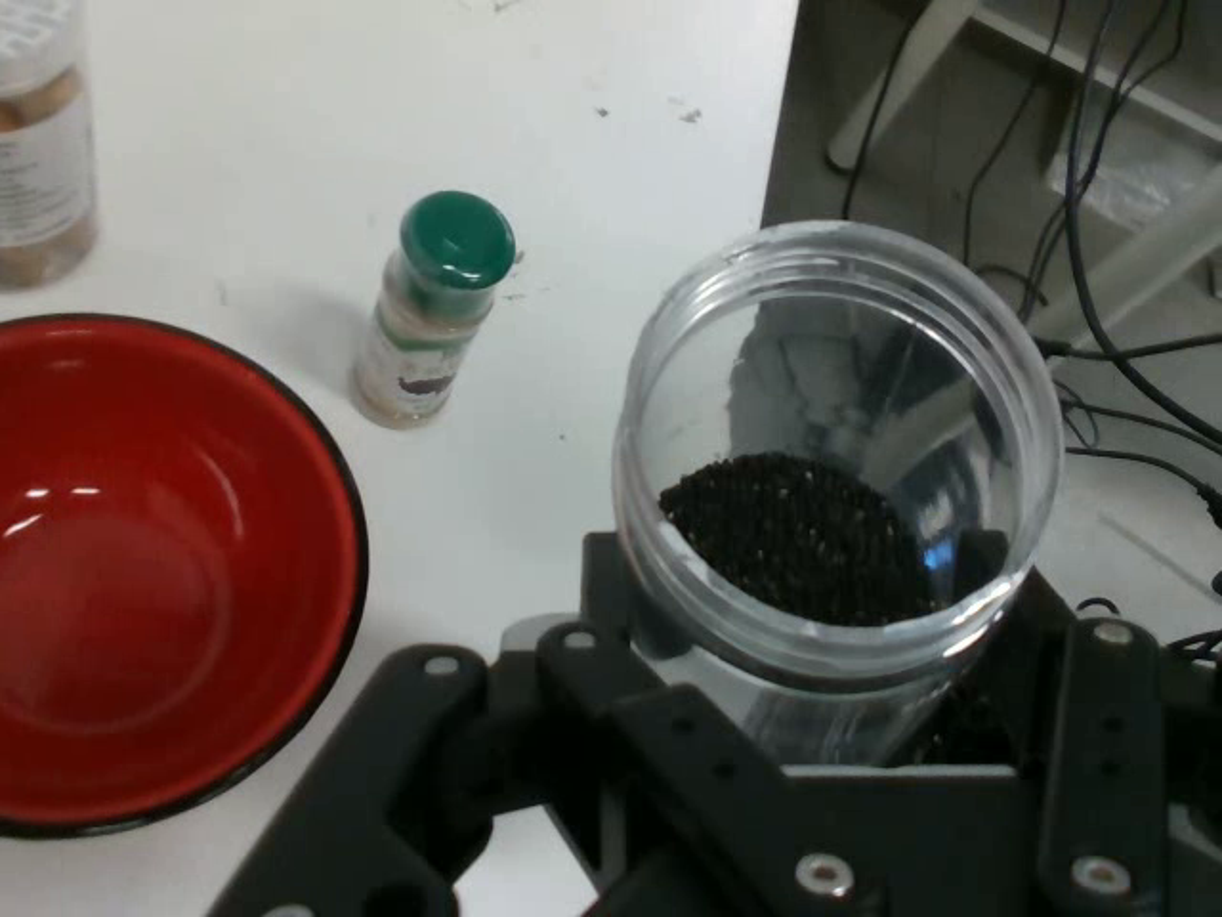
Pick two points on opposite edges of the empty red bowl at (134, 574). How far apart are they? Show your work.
True size ≈ 14.4 cm
Opposite edges: (185, 333), (185, 809)
Size in the image = 809 − 333 = 476 px
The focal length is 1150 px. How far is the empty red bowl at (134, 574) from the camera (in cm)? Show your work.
Depth = focal length × true size ÷ size in the image = 1150 × 14.4 ÷ 476 = 34.8 cm
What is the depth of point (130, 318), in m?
0.361
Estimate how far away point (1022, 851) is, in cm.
10.6
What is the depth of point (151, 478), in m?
0.385
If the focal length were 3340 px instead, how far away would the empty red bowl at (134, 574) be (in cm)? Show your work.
Depth = focal length × true size ÷ size in the image = 3340 × 14.4 ÷ 476 = 101.0 cm
